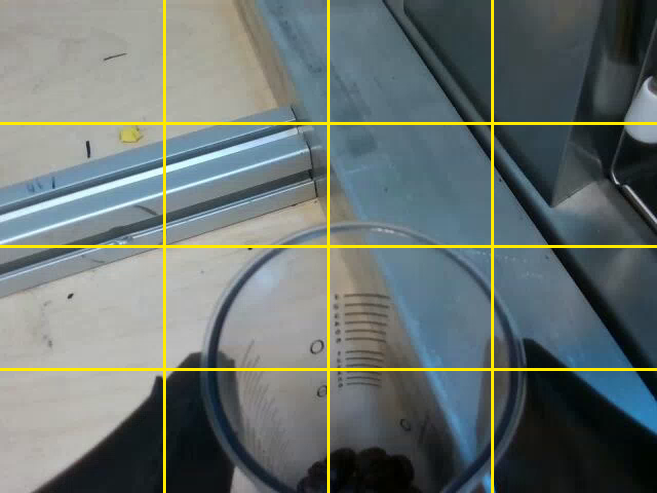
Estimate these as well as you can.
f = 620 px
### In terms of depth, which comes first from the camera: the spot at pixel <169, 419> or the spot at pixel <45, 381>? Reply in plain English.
The spot at pixel <169, 419> is closer to the camera.

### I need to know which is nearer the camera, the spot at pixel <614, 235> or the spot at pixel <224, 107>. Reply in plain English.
The spot at pixel <614, 235>, it seems.

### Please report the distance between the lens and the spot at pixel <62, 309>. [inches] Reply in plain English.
It's about 9.8 in away.

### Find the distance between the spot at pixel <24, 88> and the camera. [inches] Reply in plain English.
13.0 in or so.

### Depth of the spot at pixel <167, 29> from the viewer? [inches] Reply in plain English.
The depth is 13.9 in.

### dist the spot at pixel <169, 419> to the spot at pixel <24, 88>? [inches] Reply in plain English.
11.8 in

